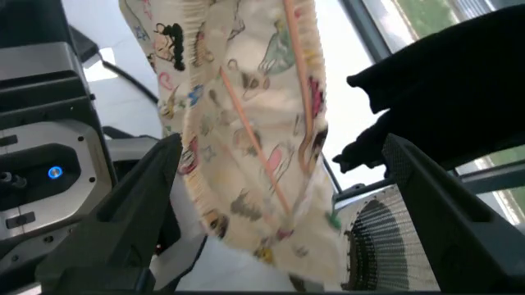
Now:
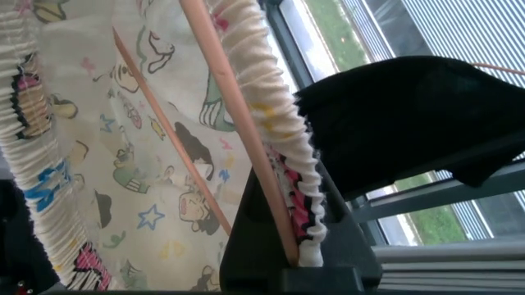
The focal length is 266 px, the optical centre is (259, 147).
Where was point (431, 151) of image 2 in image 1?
out of view
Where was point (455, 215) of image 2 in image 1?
out of view
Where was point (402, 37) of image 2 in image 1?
out of view
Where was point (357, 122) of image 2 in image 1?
[444, 90]
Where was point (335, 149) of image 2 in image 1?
[419, 120]
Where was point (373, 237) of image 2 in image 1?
hidden
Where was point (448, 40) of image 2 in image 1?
out of view
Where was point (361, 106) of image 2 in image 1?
[449, 72]
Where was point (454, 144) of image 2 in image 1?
out of view
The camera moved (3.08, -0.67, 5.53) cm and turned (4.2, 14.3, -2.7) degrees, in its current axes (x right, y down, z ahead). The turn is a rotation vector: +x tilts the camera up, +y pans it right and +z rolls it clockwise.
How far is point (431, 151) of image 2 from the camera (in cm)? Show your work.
Match in image 1: out of view, so can't triangulate
Depth by eye ~ 57.0 cm
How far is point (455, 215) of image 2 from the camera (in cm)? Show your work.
Match in image 1: out of view, so can't triangulate
Depth by eye ~ 121.1 cm
